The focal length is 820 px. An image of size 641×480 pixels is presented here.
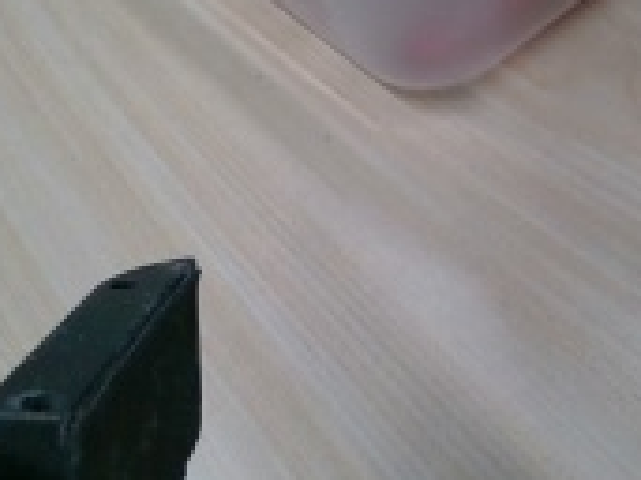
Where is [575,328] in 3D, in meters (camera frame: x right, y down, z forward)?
(0.052, 0.018, 0.161)

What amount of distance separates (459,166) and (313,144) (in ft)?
0.126

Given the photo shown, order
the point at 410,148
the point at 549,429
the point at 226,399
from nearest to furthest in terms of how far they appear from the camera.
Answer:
the point at 549,429 < the point at 226,399 < the point at 410,148

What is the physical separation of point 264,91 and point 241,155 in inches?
0.87

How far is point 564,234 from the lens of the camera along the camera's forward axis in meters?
0.174

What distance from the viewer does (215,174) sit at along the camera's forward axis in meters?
0.210

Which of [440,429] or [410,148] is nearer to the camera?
[440,429]

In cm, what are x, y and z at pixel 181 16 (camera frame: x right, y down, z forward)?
(-4.1, -6.7, 25.0)

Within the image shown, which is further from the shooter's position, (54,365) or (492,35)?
(492,35)

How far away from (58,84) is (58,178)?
0.038m

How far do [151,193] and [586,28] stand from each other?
0.120m

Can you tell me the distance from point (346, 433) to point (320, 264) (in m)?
0.041

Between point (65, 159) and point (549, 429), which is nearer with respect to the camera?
point (549, 429)

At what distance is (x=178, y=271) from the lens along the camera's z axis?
92 millimetres

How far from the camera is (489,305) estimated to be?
169 millimetres

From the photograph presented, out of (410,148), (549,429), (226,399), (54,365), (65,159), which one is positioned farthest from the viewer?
(65,159)

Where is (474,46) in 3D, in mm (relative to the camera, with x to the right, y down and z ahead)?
(36, -44, 185)

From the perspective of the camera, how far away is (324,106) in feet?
0.702

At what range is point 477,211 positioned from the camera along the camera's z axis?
183 mm

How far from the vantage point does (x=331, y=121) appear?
21.0 centimetres

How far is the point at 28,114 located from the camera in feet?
0.796

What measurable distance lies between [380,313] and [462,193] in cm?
3.6

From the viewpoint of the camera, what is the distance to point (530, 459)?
149mm
